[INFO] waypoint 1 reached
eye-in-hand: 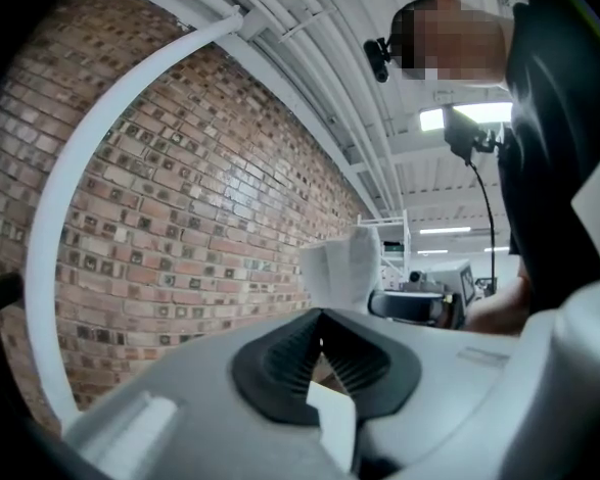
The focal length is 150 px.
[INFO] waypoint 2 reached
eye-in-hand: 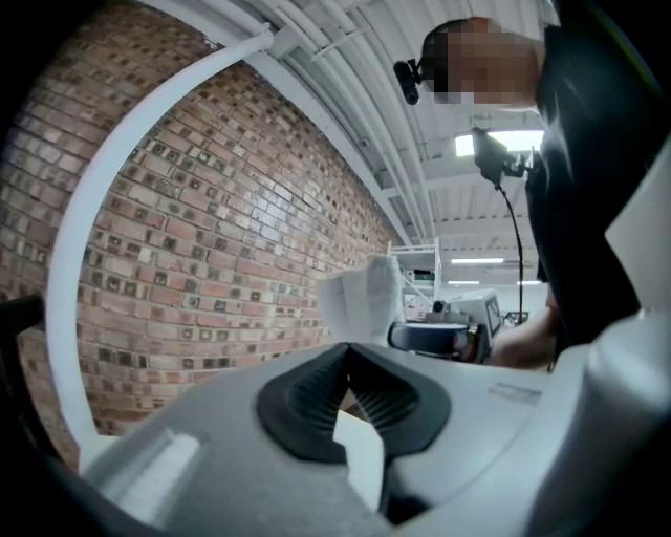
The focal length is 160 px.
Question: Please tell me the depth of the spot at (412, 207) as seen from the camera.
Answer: ~186.2 cm.

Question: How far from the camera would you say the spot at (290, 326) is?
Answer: ~80.3 cm.

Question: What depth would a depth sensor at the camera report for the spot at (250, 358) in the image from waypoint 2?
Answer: ~60.5 cm.

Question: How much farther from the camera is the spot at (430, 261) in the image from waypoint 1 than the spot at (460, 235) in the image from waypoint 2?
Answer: 126.5 cm.

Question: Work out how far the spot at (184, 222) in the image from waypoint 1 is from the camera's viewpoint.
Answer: ~53.6 cm.

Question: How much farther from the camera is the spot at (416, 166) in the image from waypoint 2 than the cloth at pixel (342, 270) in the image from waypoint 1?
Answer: 111.6 cm.

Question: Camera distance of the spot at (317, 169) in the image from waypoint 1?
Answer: ~123.8 cm.

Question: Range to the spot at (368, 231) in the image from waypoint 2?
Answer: ~154.8 cm.

